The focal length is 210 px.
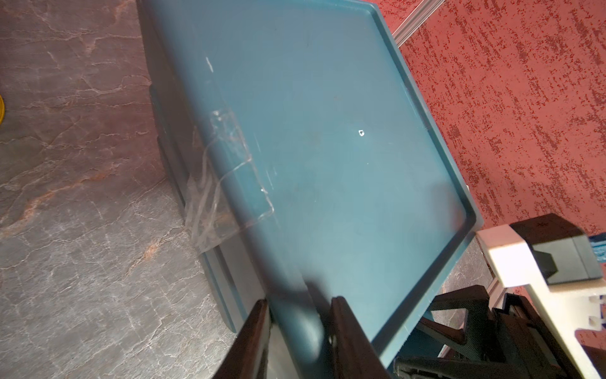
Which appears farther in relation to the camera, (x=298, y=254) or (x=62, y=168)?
(x=62, y=168)

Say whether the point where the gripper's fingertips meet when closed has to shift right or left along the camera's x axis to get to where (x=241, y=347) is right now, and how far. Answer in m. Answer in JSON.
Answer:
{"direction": "left", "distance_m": 0.019}

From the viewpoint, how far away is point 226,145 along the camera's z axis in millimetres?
84

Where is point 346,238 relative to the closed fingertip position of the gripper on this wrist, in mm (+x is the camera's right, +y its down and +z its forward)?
(24, -25, 19)

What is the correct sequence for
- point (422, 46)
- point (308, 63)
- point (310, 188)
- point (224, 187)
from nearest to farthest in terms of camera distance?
point (224, 187), point (310, 188), point (308, 63), point (422, 46)

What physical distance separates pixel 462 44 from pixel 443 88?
10.6 cm

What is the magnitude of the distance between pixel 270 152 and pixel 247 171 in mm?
24

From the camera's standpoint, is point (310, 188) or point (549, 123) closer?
point (310, 188)

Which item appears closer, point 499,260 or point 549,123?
point 499,260

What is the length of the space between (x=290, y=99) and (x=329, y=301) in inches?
3.94

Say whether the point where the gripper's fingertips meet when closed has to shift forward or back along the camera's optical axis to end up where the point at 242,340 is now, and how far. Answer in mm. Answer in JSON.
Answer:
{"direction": "back", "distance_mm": 25}

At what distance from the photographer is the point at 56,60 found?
25.6 centimetres

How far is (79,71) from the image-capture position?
26.4 centimetres

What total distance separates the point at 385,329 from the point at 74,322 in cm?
28.8

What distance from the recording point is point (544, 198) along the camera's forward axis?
523 mm

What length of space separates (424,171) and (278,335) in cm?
15.2

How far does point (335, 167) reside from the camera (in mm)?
123

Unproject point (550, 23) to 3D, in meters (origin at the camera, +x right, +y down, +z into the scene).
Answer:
(0.540, -0.332, 0.457)

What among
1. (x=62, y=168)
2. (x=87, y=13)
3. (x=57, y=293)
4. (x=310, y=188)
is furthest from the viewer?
(x=87, y=13)

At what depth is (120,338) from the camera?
0.218m

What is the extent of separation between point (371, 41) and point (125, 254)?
1.064 ft

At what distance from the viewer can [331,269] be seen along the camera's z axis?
0.104m

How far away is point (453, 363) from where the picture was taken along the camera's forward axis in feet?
0.520

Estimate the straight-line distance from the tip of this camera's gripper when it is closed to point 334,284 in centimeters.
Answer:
1.9

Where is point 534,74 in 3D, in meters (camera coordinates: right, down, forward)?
(0.540, -0.246, 0.488)

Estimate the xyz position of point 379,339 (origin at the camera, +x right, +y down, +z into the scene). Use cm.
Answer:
(3.9, 7.0, 10.5)

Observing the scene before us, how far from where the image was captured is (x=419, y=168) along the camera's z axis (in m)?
0.167
